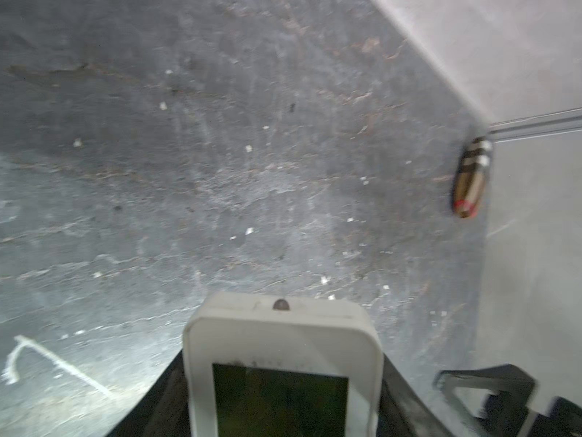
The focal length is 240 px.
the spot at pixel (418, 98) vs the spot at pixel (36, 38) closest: the spot at pixel (36, 38)
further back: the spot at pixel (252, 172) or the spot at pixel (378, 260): the spot at pixel (378, 260)
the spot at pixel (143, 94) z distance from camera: 16.5cm
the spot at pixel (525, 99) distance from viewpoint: 51.5cm
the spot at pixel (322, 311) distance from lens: 7.1cm
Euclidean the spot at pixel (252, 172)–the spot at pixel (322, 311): 16.9cm
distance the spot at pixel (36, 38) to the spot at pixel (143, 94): 5.7cm
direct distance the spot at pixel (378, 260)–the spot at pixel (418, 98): 24.7cm
